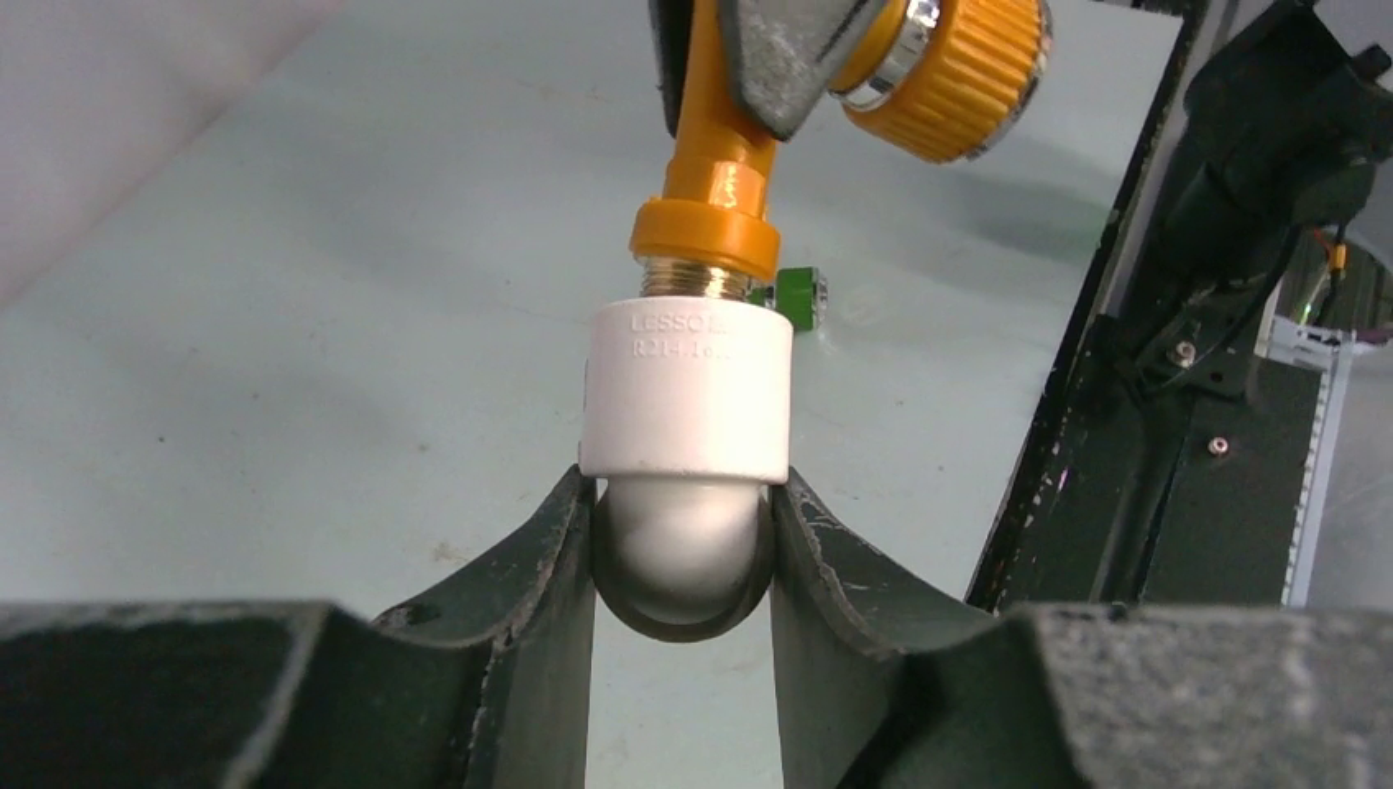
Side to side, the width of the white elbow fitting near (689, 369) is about 3.5cm.
